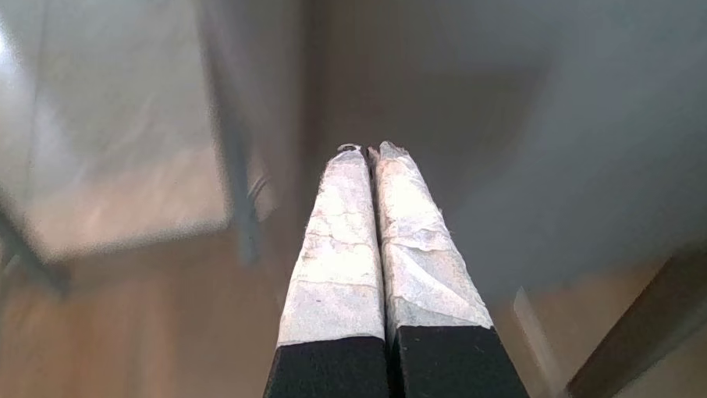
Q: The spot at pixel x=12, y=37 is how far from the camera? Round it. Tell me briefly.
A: Approximately 1.2 m.
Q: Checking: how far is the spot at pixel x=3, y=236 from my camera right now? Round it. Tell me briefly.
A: The camera is 0.7 m from the spot at pixel x=3, y=236.
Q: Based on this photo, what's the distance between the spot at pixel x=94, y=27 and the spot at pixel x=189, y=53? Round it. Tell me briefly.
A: Close to 0.3 m.
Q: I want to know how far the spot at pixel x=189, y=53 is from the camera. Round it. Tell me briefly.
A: The spot at pixel x=189, y=53 sits about 1.3 m away.
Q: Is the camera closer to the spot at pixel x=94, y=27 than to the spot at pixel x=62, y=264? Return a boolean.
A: False
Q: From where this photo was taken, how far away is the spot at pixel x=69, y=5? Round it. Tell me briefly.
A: The spot at pixel x=69, y=5 sits about 1.3 m away.
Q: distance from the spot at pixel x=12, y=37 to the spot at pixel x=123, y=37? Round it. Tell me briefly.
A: About 0.3 m apart.
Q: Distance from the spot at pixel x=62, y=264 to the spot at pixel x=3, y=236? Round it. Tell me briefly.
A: Approximately 0.2 m.
